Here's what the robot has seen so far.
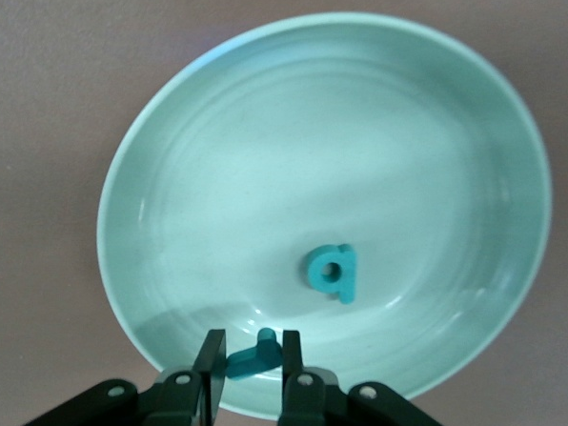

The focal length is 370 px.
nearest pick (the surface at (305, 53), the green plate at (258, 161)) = The surface at (305, 53)
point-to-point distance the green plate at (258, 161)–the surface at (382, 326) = 12 cm
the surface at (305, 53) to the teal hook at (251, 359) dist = 12 cm
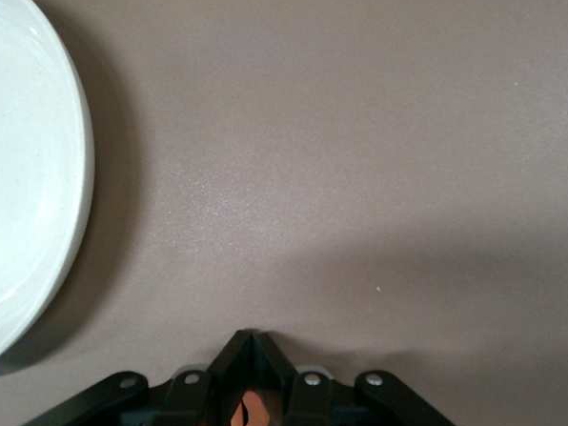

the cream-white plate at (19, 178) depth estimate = 18 cm
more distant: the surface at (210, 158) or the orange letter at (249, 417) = The surface at (210, 158)
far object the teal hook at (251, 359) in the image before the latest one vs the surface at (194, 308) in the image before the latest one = The surface at (194, 308) in the image before the latest one
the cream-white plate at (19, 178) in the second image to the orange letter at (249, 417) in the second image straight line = 16 cm
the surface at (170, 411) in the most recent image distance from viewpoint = 9 cm
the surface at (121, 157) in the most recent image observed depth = 17 cm
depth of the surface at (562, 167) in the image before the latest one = 18 cm
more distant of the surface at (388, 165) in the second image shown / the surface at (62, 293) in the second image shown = The surface at (62, 293) in the second image shown
